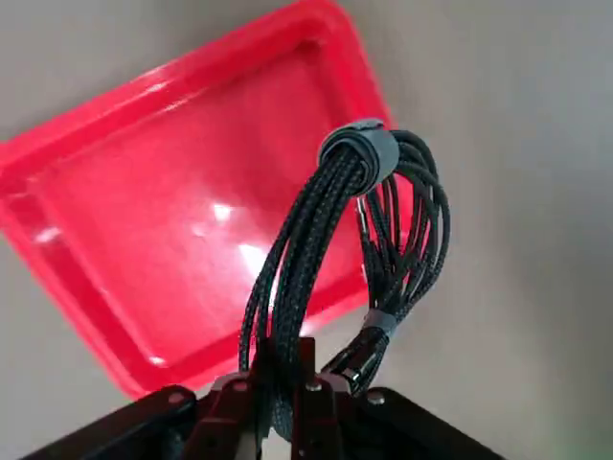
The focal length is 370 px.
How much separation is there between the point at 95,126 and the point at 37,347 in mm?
222

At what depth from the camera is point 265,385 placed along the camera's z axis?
11.9 centimetres

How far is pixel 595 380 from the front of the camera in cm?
45.5

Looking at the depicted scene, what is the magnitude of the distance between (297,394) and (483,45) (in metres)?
0.37

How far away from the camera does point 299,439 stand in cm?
7.9

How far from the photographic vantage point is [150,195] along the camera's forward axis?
336 millimetres

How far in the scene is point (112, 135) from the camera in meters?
0.32

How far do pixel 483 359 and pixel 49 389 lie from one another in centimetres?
46.3

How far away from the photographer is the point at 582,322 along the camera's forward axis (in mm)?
433

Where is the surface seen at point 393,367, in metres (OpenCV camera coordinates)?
(0.095, 0.147, 0.412)

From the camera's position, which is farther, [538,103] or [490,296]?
[490,296]

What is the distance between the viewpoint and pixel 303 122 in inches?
13.32

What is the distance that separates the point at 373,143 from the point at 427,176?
4.8cm

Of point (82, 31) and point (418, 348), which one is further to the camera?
point (418, 348)

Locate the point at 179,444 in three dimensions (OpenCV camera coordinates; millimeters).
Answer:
(-27, 44, 77)

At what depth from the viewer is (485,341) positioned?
42.1cm

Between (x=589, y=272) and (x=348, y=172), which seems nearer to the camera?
(x=348, y=172)
